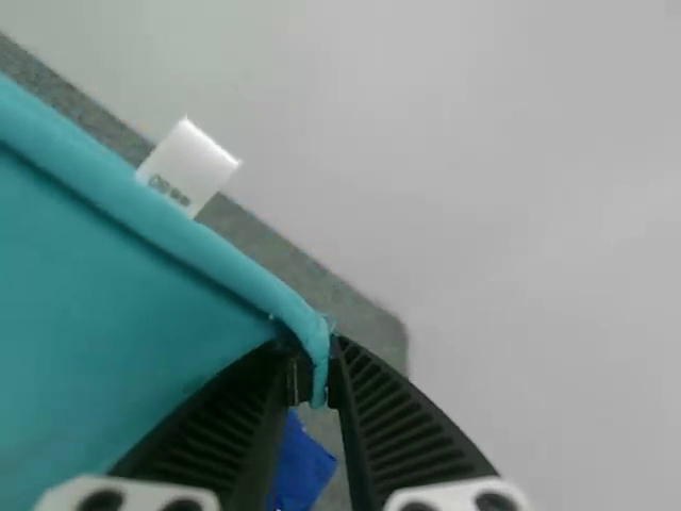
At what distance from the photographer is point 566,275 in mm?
560

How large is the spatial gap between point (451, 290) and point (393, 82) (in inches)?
12.86

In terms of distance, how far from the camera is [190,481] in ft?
0.25

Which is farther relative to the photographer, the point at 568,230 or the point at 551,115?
the point at 568,230

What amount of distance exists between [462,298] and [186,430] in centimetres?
61.5

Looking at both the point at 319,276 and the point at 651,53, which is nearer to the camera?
the point at 651,53

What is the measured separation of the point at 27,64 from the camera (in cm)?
45.8

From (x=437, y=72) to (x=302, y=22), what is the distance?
0.460 ft

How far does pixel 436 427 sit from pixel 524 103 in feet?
1.56

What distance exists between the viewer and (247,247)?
56.4cm

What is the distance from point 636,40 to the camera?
43.8cm

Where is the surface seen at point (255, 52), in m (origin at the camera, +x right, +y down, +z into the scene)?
(-0.094, -0.201, 0.476)

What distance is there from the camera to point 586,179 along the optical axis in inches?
21.81

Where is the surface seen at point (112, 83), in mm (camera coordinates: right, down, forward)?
(-246, -178, 497)

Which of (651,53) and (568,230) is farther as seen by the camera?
(568,230)

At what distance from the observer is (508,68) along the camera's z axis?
47.4 centimetres

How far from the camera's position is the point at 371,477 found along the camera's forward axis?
0.265 feet
